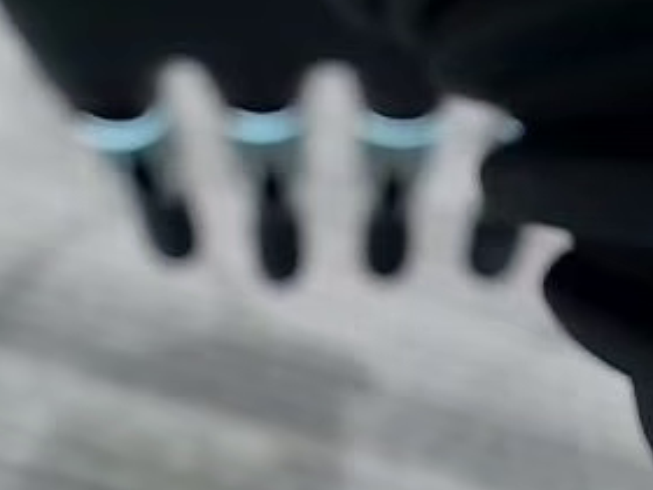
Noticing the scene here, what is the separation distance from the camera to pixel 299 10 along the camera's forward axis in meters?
0.106

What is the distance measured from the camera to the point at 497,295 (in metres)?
0.332

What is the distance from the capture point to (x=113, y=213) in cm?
32.1

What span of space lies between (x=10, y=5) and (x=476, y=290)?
256 millimetres

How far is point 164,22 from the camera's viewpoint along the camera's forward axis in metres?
0.107

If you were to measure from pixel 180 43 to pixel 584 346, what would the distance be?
0.068m

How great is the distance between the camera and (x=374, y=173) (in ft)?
0.497

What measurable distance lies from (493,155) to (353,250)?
0.804 ft

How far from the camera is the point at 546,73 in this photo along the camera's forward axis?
2.80 inches

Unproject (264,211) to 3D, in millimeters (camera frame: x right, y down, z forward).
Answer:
(-12, -6, 156)

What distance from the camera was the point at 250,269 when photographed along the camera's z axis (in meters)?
0.320

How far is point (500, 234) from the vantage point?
0.564 ft

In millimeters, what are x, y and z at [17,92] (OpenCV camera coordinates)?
(-127, -60, 333)

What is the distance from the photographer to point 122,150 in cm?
13.4

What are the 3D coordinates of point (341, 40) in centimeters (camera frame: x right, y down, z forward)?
(0.2, -2.8, 11.3)
